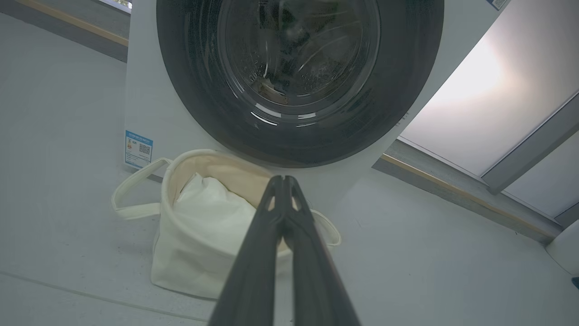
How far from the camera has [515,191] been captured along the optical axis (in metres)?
2.00

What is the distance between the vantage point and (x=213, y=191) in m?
0.56

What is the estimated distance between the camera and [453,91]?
1.49 m

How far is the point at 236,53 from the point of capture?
450 millimetres

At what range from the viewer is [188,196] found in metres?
0.53

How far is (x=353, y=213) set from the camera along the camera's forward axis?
908mm

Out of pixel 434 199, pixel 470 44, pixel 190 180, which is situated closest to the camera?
pixel 470 44

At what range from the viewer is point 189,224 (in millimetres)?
480

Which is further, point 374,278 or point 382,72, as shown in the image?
point 374,278

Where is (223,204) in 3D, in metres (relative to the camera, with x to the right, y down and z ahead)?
(-0.158, 0.119, 0.554)

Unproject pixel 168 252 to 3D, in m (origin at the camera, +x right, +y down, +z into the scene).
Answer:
(-0.205, 0.167, 0.383)

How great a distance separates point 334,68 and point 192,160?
372 millimetres

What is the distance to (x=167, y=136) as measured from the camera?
0.55 metres

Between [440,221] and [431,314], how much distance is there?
59.9cm

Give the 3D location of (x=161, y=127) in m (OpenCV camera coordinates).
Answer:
(-0.305, -0.069, 0.537)

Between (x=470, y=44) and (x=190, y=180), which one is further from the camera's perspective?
(x=190, y=180)

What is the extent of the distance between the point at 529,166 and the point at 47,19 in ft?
11.02

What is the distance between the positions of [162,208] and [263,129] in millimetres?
246

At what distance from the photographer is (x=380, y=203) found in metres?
1.04

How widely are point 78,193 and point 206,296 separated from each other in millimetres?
416

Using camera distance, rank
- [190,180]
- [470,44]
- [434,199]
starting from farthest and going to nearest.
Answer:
[434,199] > [190,180] > [470,44]

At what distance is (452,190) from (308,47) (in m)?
1.58

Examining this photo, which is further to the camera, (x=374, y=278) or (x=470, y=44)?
(x=374, y=278)
